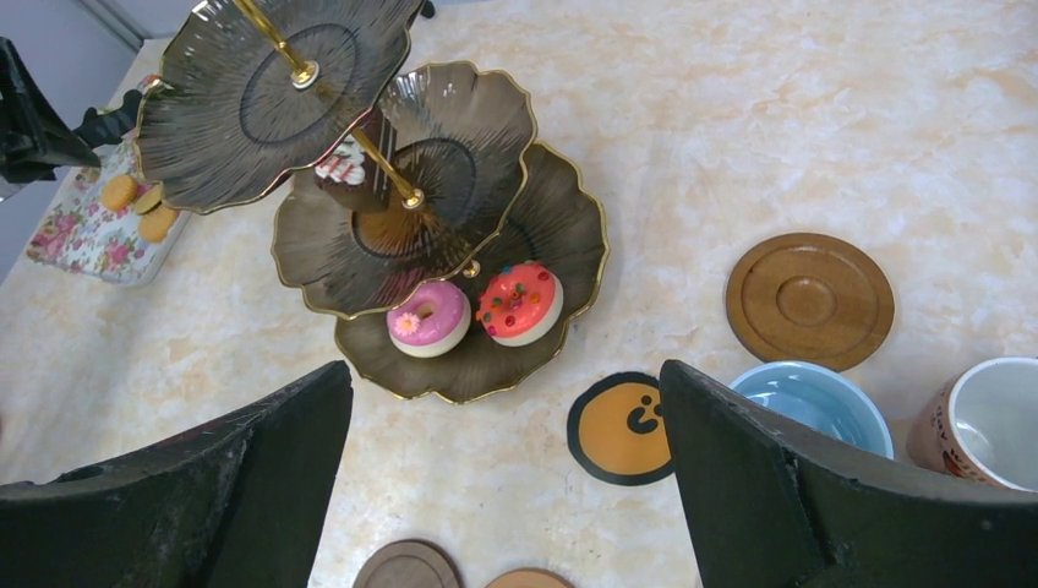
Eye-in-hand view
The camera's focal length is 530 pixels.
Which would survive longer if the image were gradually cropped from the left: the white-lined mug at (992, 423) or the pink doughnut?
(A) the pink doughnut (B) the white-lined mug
B
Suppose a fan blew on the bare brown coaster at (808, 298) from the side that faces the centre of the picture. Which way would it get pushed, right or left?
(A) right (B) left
A
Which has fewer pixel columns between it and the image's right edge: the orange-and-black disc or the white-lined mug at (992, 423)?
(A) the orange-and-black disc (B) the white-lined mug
B
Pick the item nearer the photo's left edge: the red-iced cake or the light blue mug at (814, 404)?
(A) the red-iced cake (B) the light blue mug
A
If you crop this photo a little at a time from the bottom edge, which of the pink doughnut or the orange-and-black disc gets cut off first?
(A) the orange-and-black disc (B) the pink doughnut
A
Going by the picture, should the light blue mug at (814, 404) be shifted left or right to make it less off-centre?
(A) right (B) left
B
